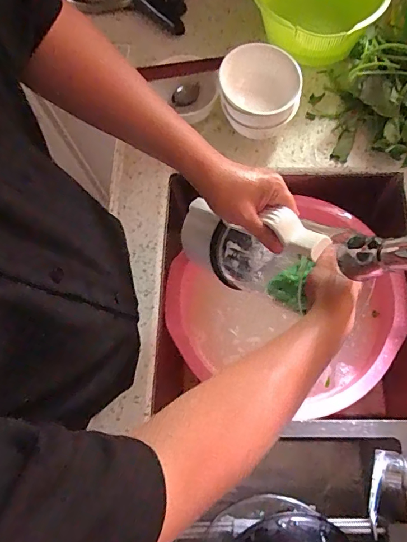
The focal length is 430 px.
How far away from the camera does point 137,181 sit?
2.411 feet

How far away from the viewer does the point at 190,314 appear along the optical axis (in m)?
0.750

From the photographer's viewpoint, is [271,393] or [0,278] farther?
[271,393]

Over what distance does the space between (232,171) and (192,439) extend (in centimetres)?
27.5

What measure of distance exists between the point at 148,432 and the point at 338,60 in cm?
70.1

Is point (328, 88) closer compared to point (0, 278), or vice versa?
point (0, 278)

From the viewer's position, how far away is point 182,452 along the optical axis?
0.308m

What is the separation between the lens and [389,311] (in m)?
0.722

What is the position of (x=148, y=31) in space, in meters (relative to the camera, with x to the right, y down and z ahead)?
(-0.104, -0.472, 0.842)

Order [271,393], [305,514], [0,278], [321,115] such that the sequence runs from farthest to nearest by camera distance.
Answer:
[321,115]
[305,514]
[271,393]
[0,278]

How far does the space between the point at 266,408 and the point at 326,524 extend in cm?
29.9

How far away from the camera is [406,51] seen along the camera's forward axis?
63.5 centimetres

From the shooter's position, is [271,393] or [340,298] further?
[340,298]

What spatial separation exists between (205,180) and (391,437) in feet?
1.393

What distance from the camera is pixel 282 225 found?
45.5 cm

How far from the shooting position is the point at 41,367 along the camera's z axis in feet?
1.153

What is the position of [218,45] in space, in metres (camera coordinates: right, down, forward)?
(0.034, -0.458, 0.854)

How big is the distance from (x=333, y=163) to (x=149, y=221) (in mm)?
319

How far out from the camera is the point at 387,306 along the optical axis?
0.720m

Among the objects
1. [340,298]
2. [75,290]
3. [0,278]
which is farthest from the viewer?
[340,298]

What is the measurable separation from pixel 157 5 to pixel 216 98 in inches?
10.21

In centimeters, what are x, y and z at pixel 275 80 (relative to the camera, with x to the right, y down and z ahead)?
(12.1, -31.1, 68.2)

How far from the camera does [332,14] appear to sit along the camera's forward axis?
2.527 feet
